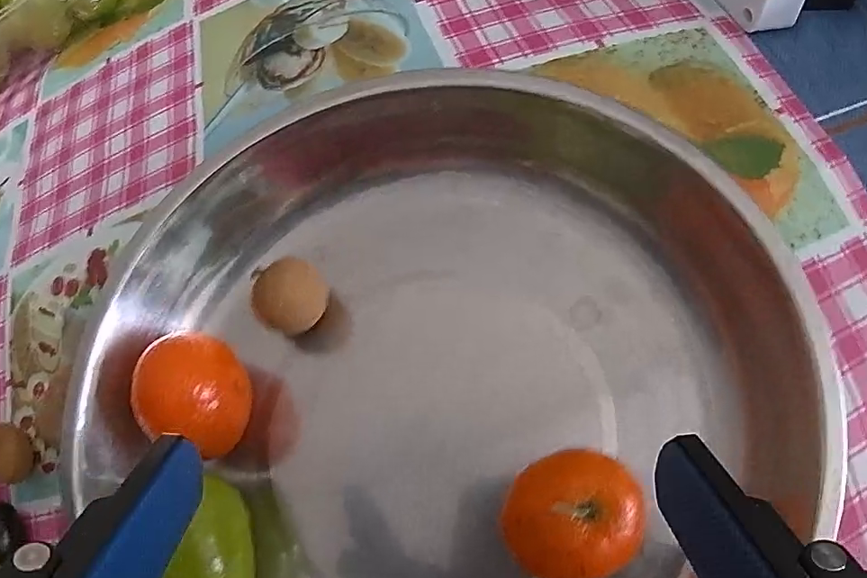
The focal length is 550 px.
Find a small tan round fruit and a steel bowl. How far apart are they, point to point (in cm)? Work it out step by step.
Small tan round fruit: pixel (290, 292), depth ≈ 16.9 cm
Steel bowl: pixel (540, 267), depth ≈ 18.0 cm
Gap across the image ≈ 8.0 cm
Depth gap = 18.0 − 16.9 = 1.1 cm
Distance = √(gap across the image² + depth gap²) = √(8.0² + 1.1²) = 8.1 cm
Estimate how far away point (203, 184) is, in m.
0.180
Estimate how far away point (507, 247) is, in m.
0.185
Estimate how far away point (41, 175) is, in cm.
25.4
